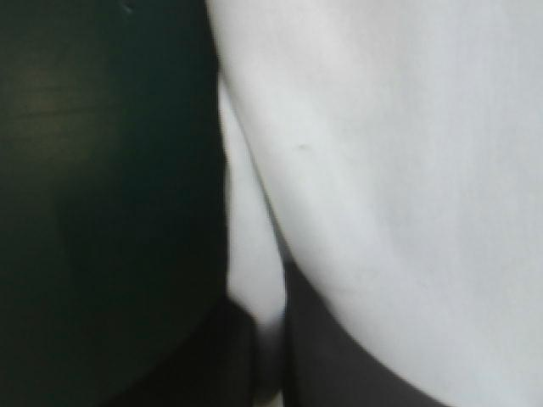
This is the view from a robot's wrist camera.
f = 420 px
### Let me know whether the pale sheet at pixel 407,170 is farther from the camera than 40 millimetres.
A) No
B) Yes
B

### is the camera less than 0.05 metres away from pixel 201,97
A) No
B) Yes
A

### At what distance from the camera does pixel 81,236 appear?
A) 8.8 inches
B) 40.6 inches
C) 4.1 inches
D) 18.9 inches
C

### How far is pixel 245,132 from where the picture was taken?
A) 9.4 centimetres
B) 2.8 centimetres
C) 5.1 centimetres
A

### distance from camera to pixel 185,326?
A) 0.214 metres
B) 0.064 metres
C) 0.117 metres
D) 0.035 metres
C

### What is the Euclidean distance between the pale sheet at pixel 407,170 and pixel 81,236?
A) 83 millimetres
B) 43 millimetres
A

